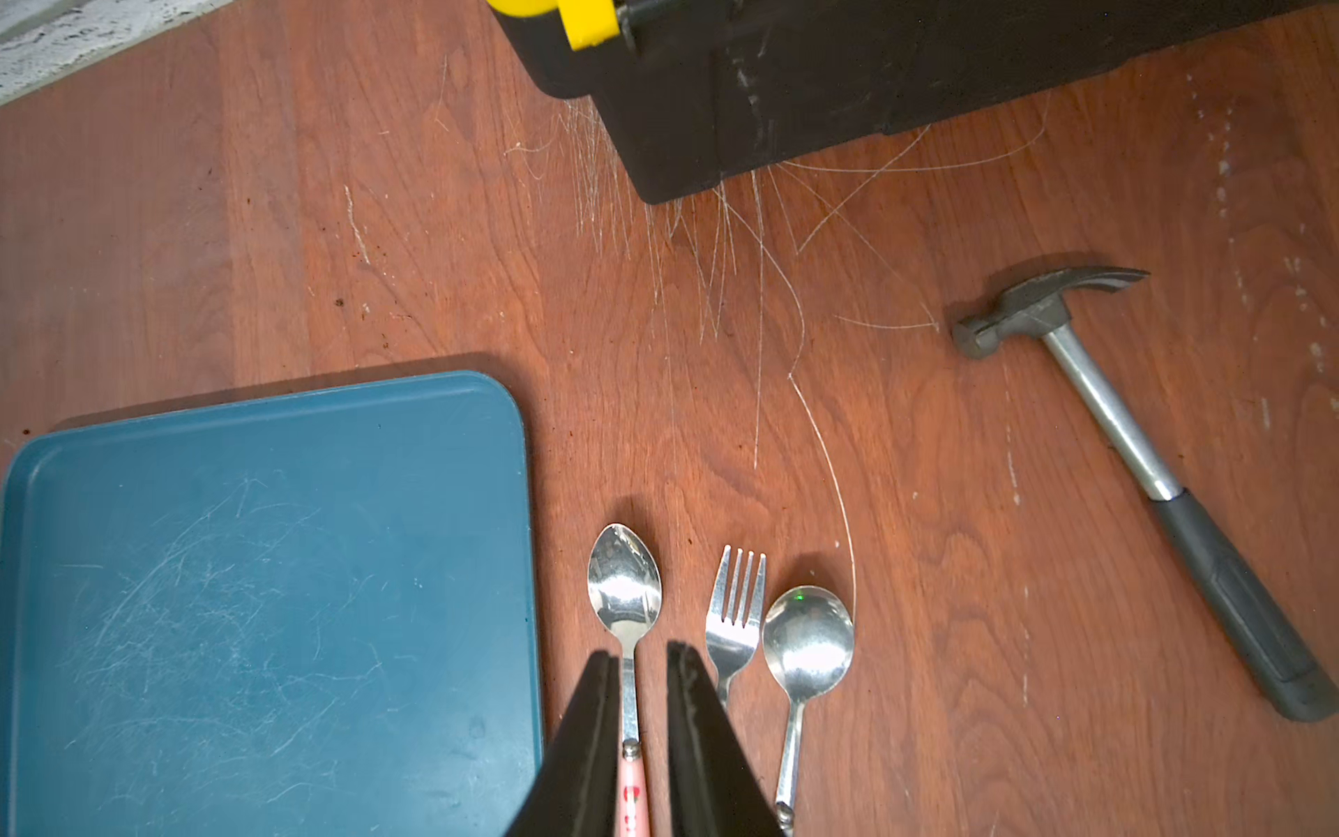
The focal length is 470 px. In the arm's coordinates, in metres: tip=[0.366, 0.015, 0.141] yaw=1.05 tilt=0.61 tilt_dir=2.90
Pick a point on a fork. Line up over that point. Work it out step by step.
Fork: at (732, 623)
Going straight down, the gripper lands at: (706, 563)
Error right in the image ≈ 0.012 m
Error up in the image ≈ -0.023 m
Image right, in the arm's axes = (cos(yaw), sin(yaw)) = (cos(1.05), sin(1.05)) = (0.498, 0.867)
Image up, in the arm's axes = (-sin(yaw), cos(yaw)) = (-0.867, 0.498)
Move = error right × image right + error up × image up = 0.012 × (0.498, 0.867) + (-0.023) × (-0.867, 0.498) = (0.026, -0.001) m
Goal = tip + move = (0.366, 0.015) + (0.026, -0.001) = (0.392, 0.014) m
Distance to move = √(0.026² + (-0.001)²) = 0.026 m
Lined up already (within 0.02 m)? 0.026 ≥ 0.02, so no
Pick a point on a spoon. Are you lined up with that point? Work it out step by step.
Spoon: at (806, 626)
Going straight down, the gripper lands at: (706, 563)
Error right in the image ≈ 0.042 m
Error up in the image ≈ -0.019 m
Image right, in the arm's axes = (cos(yaw), sin(yaw)) = (cos(1.05), sin(1.05)) = (0.498, 0.867)
Image up, in the arm's axes = (-sin(yaw), cos(yaw)) = (-0.867, 0.498)
Move = error right × image right + error up × image up = 0.042 × (0.498, 0.867) + (-0.019) × (-0.867, 0.498) = (0.037, 0.027) m
Goal = tip + move = (0.366, 0.015) + (0.037, 0.027) = (0.403, 0.042) m
Distance to move = √(0.037² + 0.027²) = 0.046 m
Lined up (within 0.02 m)? 0.046 ≥ 0.02, so no
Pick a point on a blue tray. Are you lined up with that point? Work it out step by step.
Blue tray: at (272, 664)
Going straight down, the gripper lands at: (706, 563)
Error right in the image ≈ -0.241 m
Error up in the image ≈ -0.061 m
Image right, in the arm's axes = (cos(yaw), sin(yaw)) = (cos(1.05), sin(1.05)) = (0.498, 0.867)
Image up, in the arm's axes = (-sin(yaw), cos(yaw)) = (-0.867, 0.498)
Move = error right × image right + error up × image up = -0.241 × (0.498, 0.867) + (-0.061) × (-0.867, 0.498) = (-0.067, -0.239) m
Goal = tip + move = (0.366, 0.015) + (-0.067, -0.239) = (0.299, -0.224) m
Distance to move = √((-0.067)² + (-0.239)²) = 0.248 m
Lined up (within 0.02 m)? 0.248 ≥ 0.02, so no
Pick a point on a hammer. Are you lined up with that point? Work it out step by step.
Hammer: at (1029, 312)
Going straight down, the gripper lands at: (706, 563)
Error right in the image ≈ 0.131 m
Error up in the image ≈ 0.098 m
Image right, in the arm's axes = (cos(yaw), sin(yaw)) = (cos(1.05), sin(1.05)) = (0.498, 0.867)
Image up, in the arm's axes = (-sin(yaw), cos(yaw)) = (-0.867, 0.498)
Move = error right × image right + error up × image up = 0.131 × (0.498, 0.867) + 0.098 × (-0.867, 0.498) = (-0.020, 0.162) m
Goal = tip + move = (0.366, 0.015) + (-0.020, 0.162) = (0.346, 0.177) m
Distance to move = √((-0.020)² + 0.162²) = 0.163 m
Lined up (within 0.02 m)? 0.163 ≥ 0.02, so no
